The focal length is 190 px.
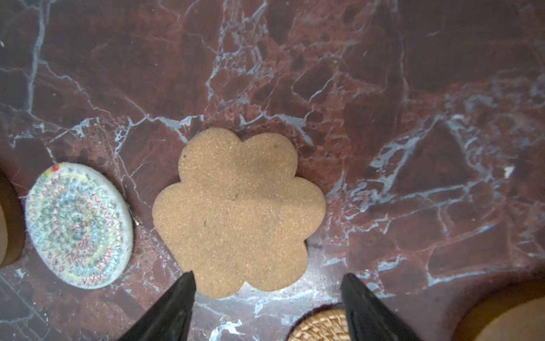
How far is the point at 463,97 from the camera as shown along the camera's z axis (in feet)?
0.354

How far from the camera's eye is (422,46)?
0.108 meters

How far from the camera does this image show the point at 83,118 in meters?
0.155

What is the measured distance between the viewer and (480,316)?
11.7 cm

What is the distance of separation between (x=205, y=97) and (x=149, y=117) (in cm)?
4.7

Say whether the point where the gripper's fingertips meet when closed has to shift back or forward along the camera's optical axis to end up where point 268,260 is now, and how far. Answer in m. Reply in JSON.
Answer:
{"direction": "forward", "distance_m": 0.044}

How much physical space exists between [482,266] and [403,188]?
0.065 meters

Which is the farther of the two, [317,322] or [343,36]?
[317,322]

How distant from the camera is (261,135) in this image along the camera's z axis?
0.409 feet

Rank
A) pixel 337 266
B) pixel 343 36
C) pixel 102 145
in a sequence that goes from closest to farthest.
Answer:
pixel 343 36 < pixel 337 266 < pixel 102 145

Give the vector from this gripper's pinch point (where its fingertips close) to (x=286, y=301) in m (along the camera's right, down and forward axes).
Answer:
(0.017, 0.042, 0.052)

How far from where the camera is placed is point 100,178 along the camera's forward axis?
0.152 metres

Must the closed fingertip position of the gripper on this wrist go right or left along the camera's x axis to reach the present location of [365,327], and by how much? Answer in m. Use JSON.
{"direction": "right", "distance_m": 0.039}

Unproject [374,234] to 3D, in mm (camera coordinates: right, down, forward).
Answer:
(72, 39, 127)

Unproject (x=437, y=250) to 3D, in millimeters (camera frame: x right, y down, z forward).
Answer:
(109, 47, 121)

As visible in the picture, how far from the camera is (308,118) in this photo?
12.4 cm

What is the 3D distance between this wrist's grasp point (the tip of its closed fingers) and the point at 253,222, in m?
0.045

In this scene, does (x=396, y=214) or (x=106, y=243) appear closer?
(x=396, y=214)

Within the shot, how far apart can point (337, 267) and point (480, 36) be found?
5.87 inches

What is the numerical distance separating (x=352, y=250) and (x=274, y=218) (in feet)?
0.189

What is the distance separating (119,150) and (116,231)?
6.1 cm

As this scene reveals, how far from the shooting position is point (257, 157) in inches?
5.02

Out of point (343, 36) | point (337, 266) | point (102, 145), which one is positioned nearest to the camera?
point (343, 36)

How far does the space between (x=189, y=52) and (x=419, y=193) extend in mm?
173

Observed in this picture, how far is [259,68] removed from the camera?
4.92 inches

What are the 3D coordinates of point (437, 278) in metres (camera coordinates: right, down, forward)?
(0.111, 0.064, 0.124)

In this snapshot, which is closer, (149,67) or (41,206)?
(149,67)
